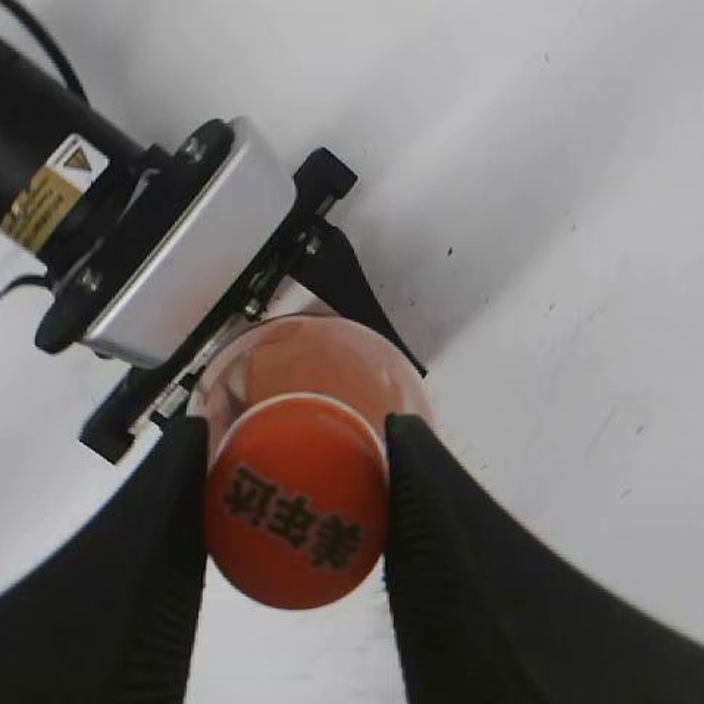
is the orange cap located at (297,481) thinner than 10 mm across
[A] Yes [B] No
[B] No
